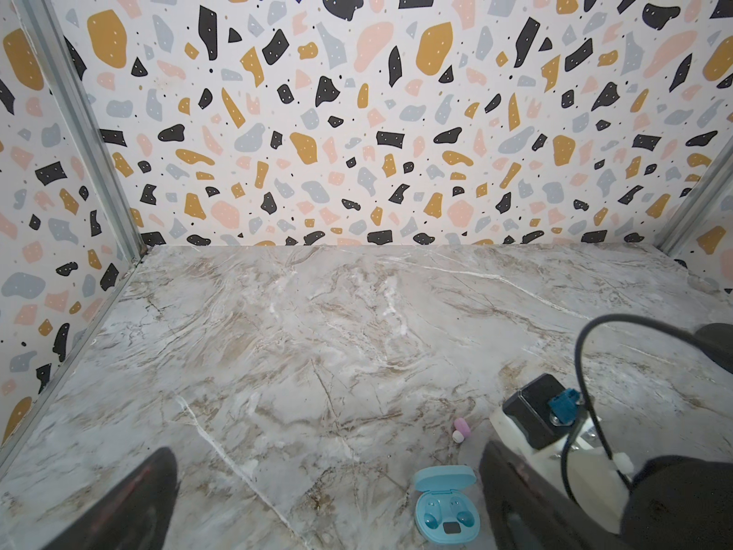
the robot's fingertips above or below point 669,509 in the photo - above
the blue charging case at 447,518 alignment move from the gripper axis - right by 11.6 cm, down by 22.1 cm
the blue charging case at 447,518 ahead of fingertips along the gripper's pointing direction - 10.6 cm
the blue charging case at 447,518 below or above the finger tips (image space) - below
